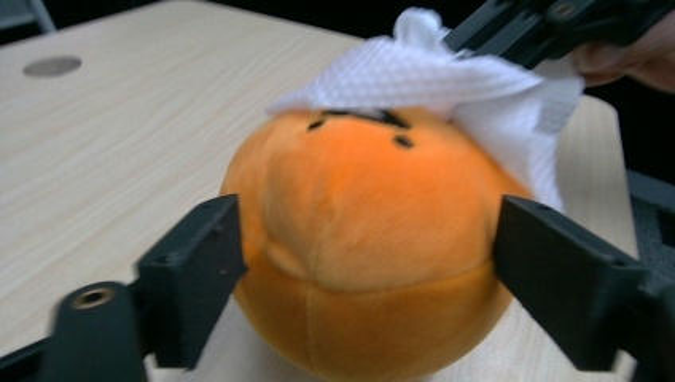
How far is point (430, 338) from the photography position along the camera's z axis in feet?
0.294

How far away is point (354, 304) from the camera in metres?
0.093

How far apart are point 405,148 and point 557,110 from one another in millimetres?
85

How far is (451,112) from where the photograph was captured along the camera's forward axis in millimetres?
119

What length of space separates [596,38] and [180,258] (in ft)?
0.520

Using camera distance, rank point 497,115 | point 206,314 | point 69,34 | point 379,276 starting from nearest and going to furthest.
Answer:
point 206,314 < point 379,276 < point 497,115 < point 69,34

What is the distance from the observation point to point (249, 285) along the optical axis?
0.300ft

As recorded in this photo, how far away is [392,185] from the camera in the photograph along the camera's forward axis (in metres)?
0.083

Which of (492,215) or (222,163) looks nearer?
(492,215)

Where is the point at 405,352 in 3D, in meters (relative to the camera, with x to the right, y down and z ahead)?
(0.017, 0.041, 0.088)

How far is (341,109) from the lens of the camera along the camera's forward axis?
0.117m

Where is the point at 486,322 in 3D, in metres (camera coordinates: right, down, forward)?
(0.041, 0.036, 0.095)

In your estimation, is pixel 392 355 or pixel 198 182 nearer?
pixel 392 355

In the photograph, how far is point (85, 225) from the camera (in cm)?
20.3

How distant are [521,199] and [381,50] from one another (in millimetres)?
68

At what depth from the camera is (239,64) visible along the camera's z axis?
36.7 cm

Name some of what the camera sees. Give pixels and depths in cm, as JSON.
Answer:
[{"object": "wipe", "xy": [430, 78], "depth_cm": 11.4}, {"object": "ball", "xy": [366, 239], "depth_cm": 9.2}]

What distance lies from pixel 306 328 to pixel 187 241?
0.156 ft
